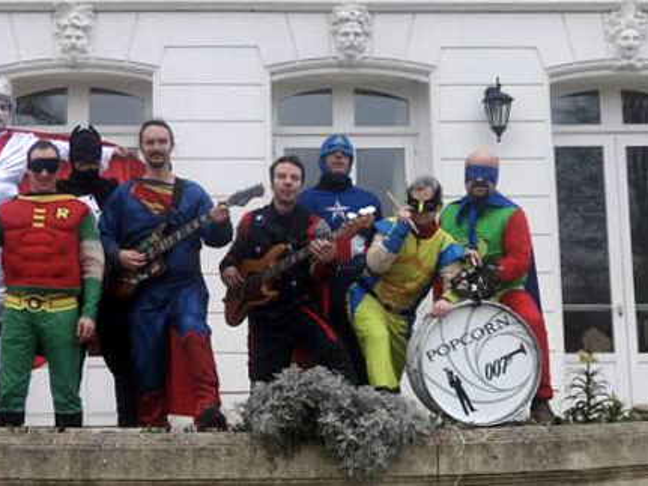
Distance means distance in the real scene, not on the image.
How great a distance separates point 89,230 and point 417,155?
4.95 metres

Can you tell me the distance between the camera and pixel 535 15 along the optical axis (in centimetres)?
890

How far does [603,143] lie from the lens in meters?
9.20

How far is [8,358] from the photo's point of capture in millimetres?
4301

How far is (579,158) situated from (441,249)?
492 cm

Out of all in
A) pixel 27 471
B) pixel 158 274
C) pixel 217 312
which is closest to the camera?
pixel 27 471

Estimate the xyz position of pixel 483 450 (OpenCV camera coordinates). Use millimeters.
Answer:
(627, 823, 3995)

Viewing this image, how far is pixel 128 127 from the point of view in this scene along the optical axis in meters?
8.60

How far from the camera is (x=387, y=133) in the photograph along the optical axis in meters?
8.89

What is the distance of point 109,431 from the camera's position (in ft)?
12.7

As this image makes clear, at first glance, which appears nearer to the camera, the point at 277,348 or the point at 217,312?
the point at 277,348

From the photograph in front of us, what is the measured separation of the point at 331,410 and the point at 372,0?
5.55 metres

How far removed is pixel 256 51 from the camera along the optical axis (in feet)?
27.8

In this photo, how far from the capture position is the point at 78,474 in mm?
3714

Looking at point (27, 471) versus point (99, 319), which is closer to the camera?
point (27, 471)

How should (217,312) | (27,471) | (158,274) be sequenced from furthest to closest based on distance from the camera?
1. (217,312)
2. (158,274)
3. (27,471)

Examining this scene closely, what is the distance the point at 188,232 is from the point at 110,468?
1.22m

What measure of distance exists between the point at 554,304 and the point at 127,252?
503 cm

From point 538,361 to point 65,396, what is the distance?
2.11 metres

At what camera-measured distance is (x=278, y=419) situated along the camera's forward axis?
3800mm

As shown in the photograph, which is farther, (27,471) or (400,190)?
(400,190)

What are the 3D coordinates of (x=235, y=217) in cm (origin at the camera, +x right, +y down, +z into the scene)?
(-73, -21, 809)

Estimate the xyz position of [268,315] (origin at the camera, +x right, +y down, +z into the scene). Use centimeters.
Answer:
(-26, 33, 454)
